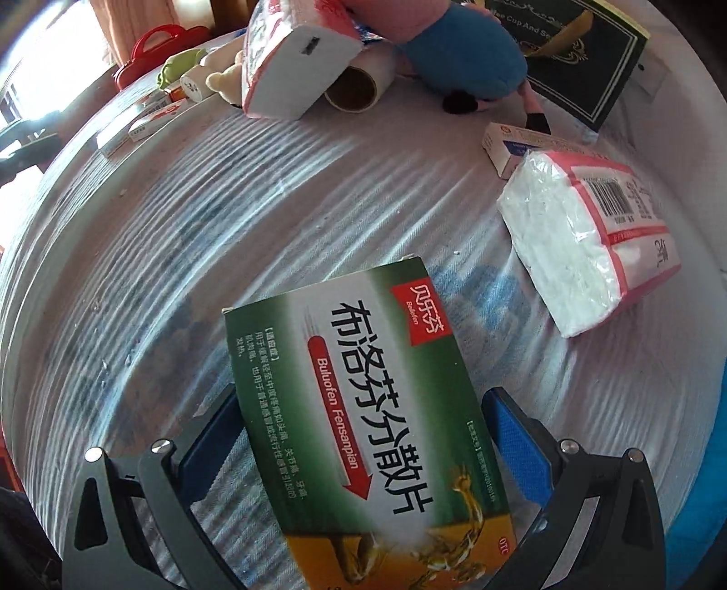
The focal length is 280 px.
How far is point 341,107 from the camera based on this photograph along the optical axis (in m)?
0.176

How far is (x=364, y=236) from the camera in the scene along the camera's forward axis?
138 millimetres

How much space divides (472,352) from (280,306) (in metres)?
0.084

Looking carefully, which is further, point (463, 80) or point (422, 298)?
point (463, 80)

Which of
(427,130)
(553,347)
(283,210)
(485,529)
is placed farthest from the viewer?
(427,130)

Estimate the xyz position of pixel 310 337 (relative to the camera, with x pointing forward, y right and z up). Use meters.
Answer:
(0.098, -0.018, -0.011)

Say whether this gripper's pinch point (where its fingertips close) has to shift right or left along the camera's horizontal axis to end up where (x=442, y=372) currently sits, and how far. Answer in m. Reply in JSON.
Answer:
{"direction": "right", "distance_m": 0.027}

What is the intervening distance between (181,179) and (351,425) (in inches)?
7.83

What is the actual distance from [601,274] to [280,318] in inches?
5.06

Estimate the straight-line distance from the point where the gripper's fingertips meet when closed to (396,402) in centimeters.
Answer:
4.1

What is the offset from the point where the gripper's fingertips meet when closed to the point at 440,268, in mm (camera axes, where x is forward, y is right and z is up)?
(3, 37, 56)

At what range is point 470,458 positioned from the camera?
82 mm

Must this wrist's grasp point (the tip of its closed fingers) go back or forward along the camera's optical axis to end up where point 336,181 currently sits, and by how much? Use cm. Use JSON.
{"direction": "forward", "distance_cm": 2.2}

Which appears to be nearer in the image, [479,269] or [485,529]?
[485,529]

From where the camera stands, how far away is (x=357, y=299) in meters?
0.102

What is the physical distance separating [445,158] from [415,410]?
0.510 ft

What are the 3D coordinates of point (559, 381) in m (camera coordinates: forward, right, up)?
(0.112, 0.099, -0.037)

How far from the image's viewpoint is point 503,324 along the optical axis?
12.3 cm

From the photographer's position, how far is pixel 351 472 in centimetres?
8.2

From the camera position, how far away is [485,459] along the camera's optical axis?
8.2 centimetres

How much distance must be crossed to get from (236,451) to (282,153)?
0.177m

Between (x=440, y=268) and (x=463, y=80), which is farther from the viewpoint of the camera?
(x=463, y=80)

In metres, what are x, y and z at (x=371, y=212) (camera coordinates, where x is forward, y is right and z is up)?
(0.143, 0.005, 0.051)

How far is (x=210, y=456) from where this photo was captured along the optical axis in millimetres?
72

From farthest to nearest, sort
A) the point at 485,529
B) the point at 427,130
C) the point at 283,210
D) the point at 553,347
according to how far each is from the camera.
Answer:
the point at 427,130, the point at 283,210, the point at 553,347, the point at 485,529

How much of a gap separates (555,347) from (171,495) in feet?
0.543

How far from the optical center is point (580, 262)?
0.299 ft
